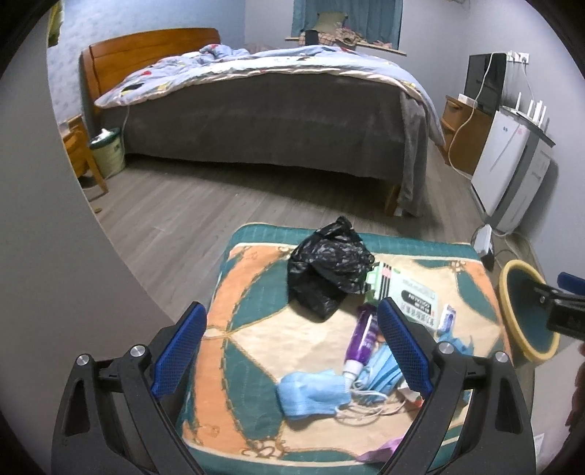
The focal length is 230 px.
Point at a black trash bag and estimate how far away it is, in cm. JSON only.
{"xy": [329, 266], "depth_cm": 31.7}
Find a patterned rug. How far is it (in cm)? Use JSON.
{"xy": [259, 338], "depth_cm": 27.7}
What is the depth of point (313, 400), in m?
0.20
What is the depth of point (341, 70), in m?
0.58
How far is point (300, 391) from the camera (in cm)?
20.4
